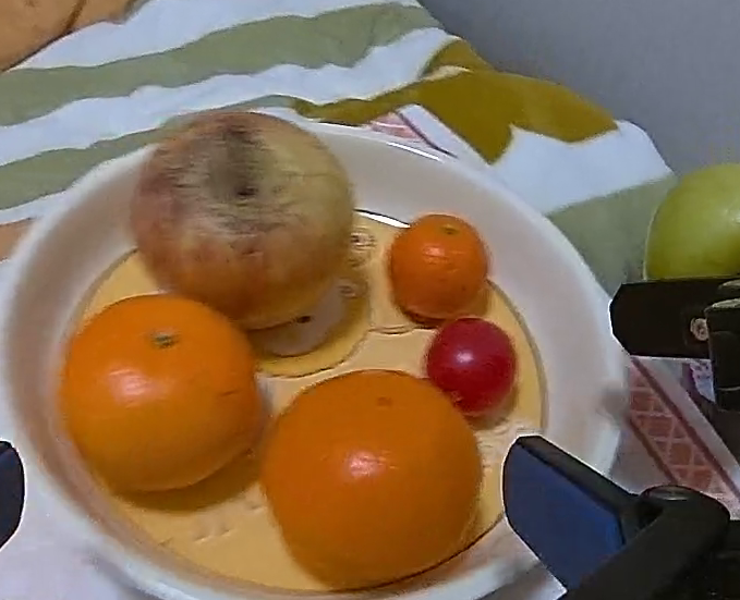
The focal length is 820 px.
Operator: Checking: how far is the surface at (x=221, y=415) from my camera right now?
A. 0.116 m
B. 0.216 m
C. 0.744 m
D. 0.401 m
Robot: B.
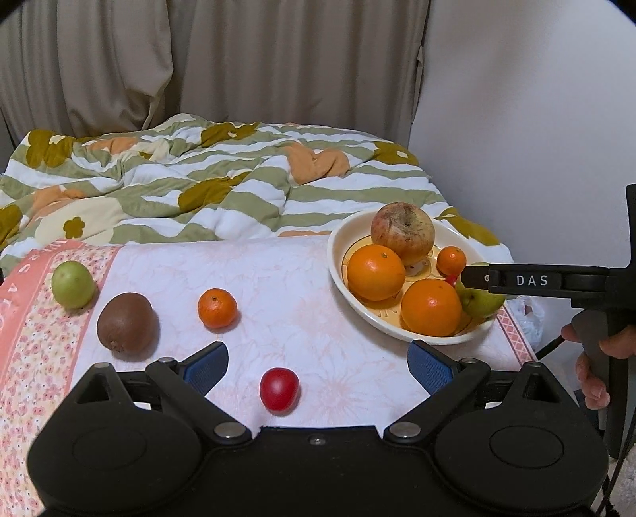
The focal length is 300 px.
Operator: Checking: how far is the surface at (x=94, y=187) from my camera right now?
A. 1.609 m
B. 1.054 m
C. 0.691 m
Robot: C.
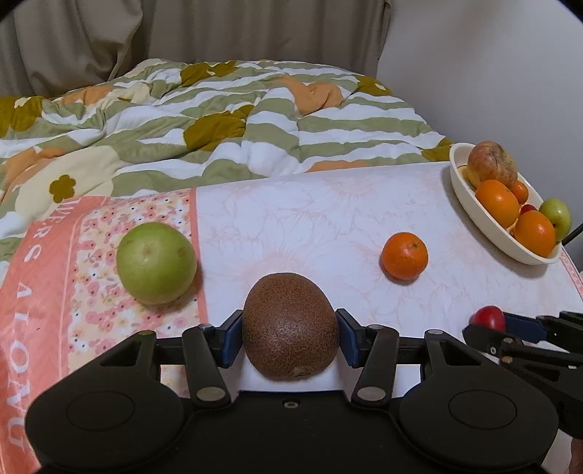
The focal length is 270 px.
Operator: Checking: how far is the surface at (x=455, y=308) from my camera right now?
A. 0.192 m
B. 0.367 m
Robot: A.
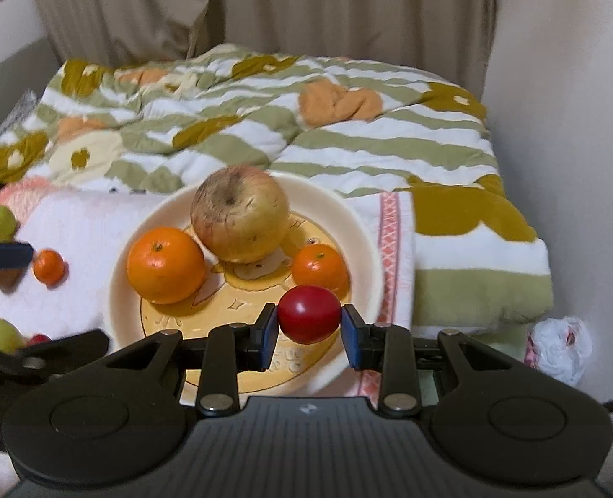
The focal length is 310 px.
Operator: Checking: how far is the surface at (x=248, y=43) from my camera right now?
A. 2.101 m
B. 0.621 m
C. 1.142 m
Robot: C.
